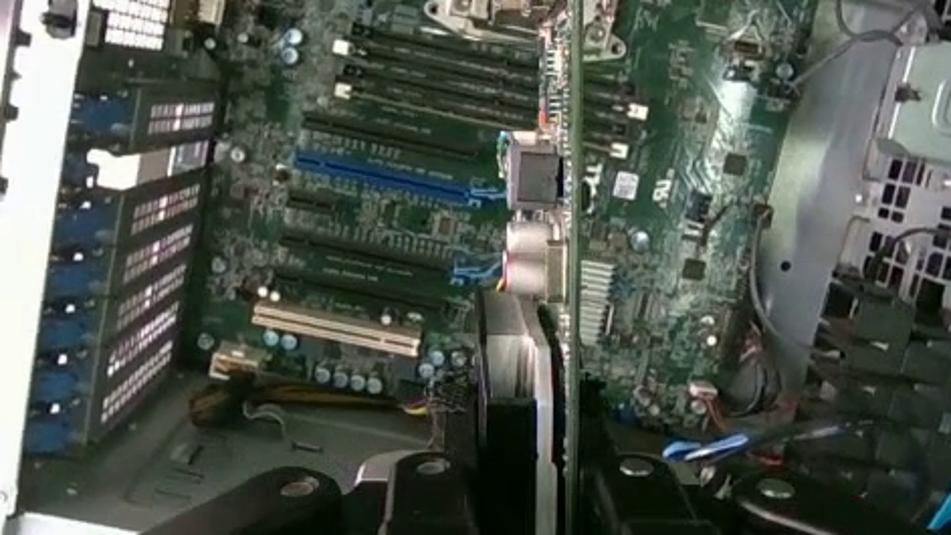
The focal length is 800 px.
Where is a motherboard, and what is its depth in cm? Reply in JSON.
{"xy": [382, 120], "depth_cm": 40.3}
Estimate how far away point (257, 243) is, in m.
0.411
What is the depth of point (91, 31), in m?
0.262
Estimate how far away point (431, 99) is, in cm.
40.1
